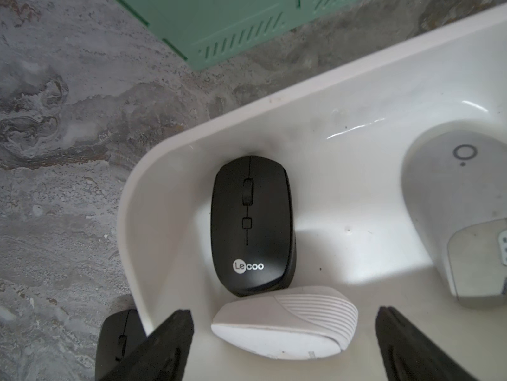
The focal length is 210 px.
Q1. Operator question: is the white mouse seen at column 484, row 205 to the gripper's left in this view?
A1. no

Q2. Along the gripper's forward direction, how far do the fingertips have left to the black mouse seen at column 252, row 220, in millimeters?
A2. 54 millimeters in the pointing direction.

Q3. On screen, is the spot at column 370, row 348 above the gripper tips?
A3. No.

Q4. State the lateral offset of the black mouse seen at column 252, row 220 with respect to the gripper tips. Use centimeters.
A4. Probably 2.1 centimeters to the left.

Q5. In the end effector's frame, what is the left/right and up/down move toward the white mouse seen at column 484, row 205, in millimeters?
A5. You'd move 106 millimeters to the right and 33 millimeters up.

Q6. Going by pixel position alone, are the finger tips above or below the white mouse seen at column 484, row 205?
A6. In the shot, the finger tips are below the white mouse seen at column 484, row 205.

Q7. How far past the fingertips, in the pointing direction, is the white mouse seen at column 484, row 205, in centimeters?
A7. Estimated 3.5 centimeters.

